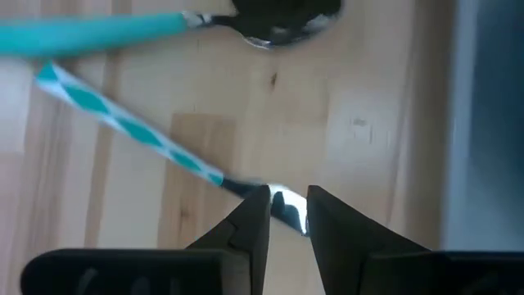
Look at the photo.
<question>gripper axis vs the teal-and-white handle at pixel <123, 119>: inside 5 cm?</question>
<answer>no</answer>
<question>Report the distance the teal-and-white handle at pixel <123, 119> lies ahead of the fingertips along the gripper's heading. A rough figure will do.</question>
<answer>0.05 m</answer>
